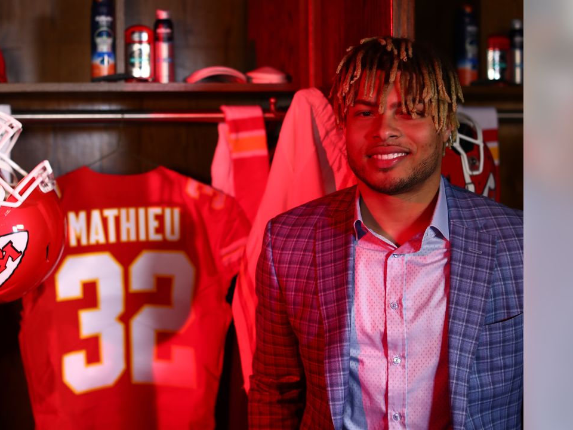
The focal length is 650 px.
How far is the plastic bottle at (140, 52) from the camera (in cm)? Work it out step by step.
Opposite edges: (138, 25), (140, 80)
True span ≈ 16.0 cm
Span in pixels = √((140 − 138)² + (80 − 25)²) = 55 px
Depth = focal length × true span / span in pixels = 650 × 16.0 / 55 = 189.1 cm
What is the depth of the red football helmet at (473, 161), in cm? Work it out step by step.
Opposite edges: (458, 111), (497, 200)
True span ≈ 25.2 cm
Span in pixels = √((497 − 458)² + (200 − 111)²) = 97 px
Depth = focal length × true span / span in pixels = 650 × 25.2 / 97 = 168.9 cm
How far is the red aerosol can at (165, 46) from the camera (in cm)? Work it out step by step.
Opposite edges: (163, 9), (164, 83)
True span ≈ 21.5 cm
Span in pixels = √((164 − 163)² + (83 − 9)²) = 74 px
Depth = focal length × true span / span in pixels = 650 × 21.5 / 74 = 188.9 cm
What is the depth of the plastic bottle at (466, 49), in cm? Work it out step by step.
Opposite edges: (467, 3), (467, 85)
True span ≈ 26.6 cm
Span in pixels = 85 − 3 = 82 px
Depth = focal length × true span / span in pixels = 650 × 26.6 / 82 = 210.9 cm
